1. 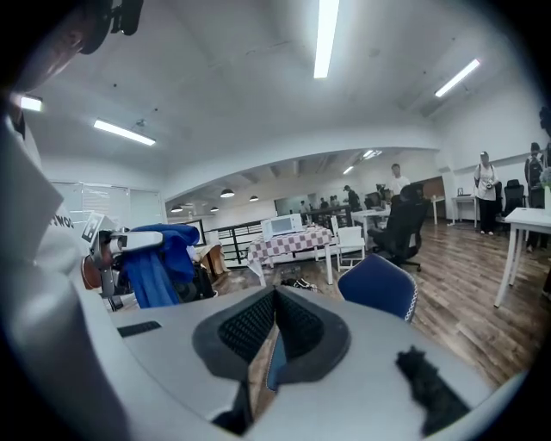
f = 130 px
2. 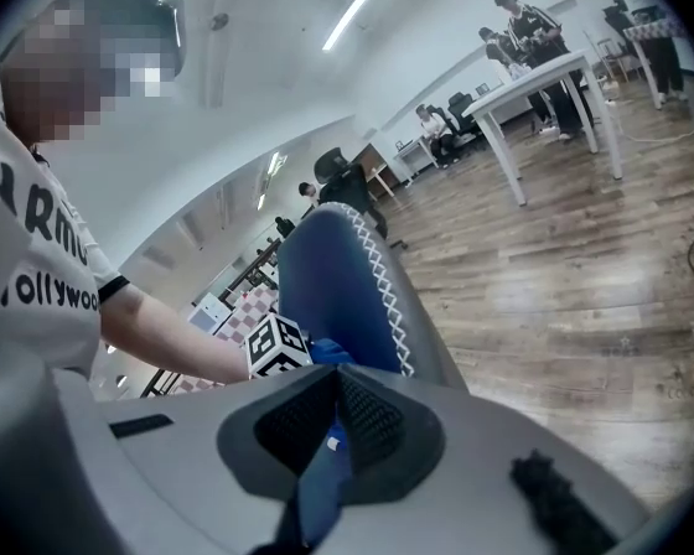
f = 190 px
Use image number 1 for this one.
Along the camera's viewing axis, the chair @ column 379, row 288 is 0.4 m out.
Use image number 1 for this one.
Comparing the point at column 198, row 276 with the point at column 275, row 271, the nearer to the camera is the point at column 198, row 276.
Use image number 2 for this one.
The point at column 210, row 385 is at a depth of 1.0 m.
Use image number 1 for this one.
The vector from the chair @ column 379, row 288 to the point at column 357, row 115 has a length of 3.6 m.
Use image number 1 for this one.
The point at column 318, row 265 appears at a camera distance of 2.3 m.
